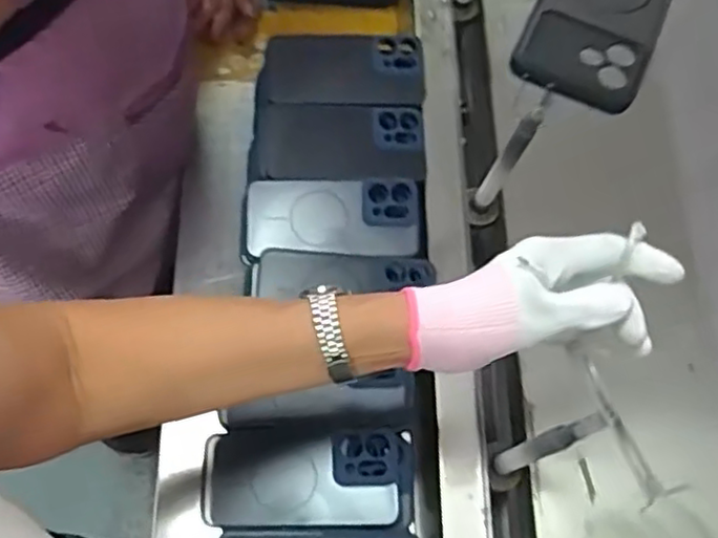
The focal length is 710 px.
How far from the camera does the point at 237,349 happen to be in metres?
0.390

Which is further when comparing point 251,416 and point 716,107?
point 716,107

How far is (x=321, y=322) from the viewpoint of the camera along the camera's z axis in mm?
402

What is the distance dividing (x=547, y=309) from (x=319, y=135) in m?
0.371

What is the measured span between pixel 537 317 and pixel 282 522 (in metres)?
0.276

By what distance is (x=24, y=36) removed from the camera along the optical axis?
1.764 feet

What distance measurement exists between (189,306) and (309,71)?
1.336ft

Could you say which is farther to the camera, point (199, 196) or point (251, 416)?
point (199, 196)

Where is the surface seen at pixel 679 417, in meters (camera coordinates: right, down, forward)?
(0.296, 0.140, 0.677)

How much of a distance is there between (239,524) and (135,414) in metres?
0.210

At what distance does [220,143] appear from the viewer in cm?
80.6

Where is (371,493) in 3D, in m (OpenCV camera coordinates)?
(0.009, 0.177, 0.551)

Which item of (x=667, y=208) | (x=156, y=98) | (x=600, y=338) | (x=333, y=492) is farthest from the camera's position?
(x=667, y=208)

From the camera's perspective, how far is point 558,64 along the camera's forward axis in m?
0.442

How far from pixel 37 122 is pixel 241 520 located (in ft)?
1.205

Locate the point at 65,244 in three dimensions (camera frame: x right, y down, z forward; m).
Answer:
(-0.292, -0.024, 0.685)

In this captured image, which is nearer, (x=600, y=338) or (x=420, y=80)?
(x=600, y=338)

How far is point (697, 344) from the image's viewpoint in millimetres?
675

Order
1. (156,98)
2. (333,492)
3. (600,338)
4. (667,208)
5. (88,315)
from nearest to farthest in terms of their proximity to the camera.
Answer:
(88,315) < (600,338) < (333,492) < (156,98) < (667,208)

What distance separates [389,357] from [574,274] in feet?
0.388

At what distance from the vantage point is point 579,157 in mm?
738

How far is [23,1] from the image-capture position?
1.693 ft

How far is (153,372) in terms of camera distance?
37.8 centimetres
